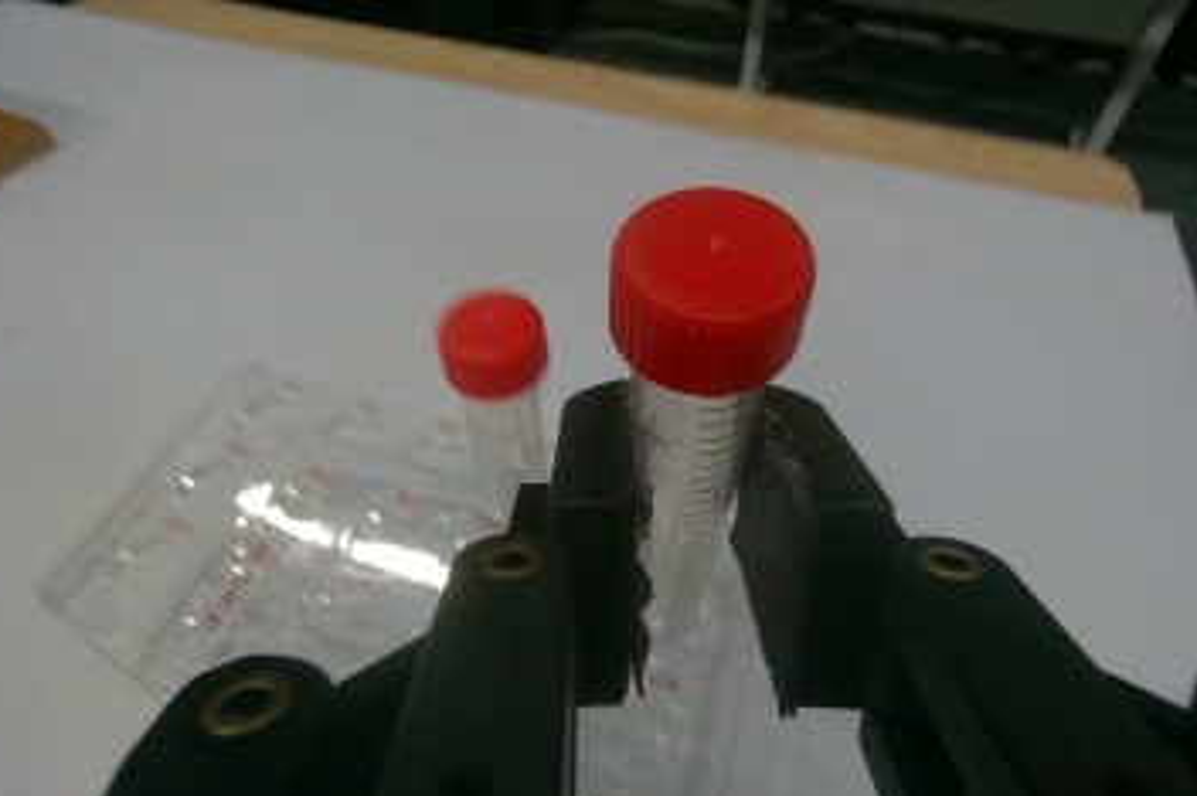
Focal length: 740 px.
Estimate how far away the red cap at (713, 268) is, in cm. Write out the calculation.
Physical size ≈ 1.8 cm
Edge pixels: (705, 394), (718, 193)
Apparent size = √((718 - 705)² + (394 - 193)²) = 201 px
Distance = focal length · physical size / apparent size = 740 · 1.8 / 201 = 6.6 cm
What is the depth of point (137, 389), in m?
0.298
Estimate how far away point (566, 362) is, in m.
0.312
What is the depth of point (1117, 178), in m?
0.446
